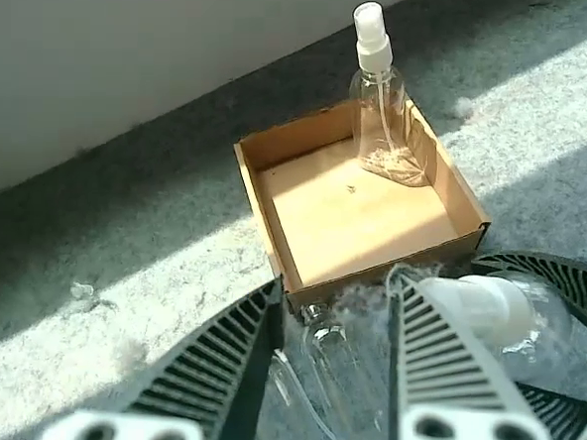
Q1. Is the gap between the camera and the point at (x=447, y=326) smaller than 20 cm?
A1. Yes

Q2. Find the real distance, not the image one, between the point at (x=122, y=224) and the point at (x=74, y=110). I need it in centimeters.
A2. 12.4 cm

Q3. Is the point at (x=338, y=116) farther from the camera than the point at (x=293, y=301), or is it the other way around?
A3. The point at (x=338, y=116)

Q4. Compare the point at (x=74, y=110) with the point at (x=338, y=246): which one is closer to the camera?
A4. The point at (x=338, y=246)

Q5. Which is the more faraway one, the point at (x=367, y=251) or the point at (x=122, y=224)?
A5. The point at (x=122, y=224)

